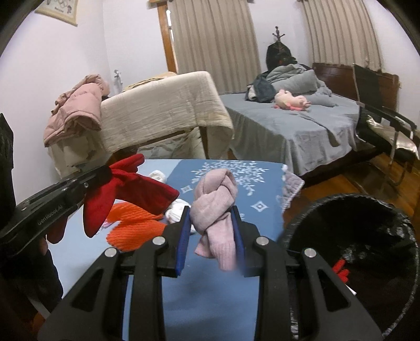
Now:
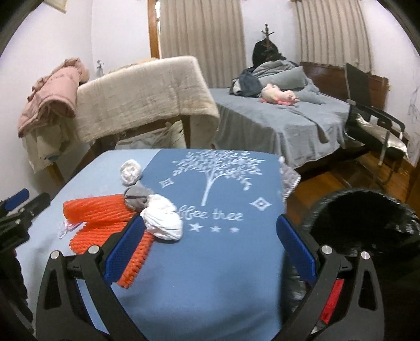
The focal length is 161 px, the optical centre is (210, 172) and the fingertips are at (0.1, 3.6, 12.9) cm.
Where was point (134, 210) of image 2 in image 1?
[161, 210]
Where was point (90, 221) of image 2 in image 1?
[125, 220]
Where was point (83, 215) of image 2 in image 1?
[120, 215]
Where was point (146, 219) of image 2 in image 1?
[171, 217]
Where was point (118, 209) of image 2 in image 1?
[148, 210]
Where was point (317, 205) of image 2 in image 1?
[307, 209]
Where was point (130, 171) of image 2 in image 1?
[156, 180]
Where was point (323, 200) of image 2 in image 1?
[313, 204]
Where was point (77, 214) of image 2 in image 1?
[116, 215]
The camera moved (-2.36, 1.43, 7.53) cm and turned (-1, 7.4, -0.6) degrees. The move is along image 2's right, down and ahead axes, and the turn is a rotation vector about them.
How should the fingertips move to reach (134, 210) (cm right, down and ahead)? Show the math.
Match in image 1: (161, 210)
Lens distortion: too large to triangulate
Depth ≈ 24.0 cm
Right of the camera ≈ -12.7 cm
Down from the camera ≈ 6.3 cm
Offset = (right, down, depth) - fingertips = (-12.7, 6.3, 24.0) - (0.1, 3.6, 12.9) = (-12.8, 2.7, 11.1) cm
Would closing now pinch that exact spot? no
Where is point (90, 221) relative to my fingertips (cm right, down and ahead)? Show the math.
Match in image 1: (125, 220)
Lens distortion: too large to triangulate
Depth ≈ 19.5 cm
Right of the camera ≈ -19.3 cm
Down from the camera ≈ 8.0 cm
Offset = (right, down, depth) - fingertips = (-19.3, 8.0, 19.5) - (0.1, 3.6, 12.9) = (-19.4, 4.4, 6.6) cm
Would closing now pinch that exact spot? no
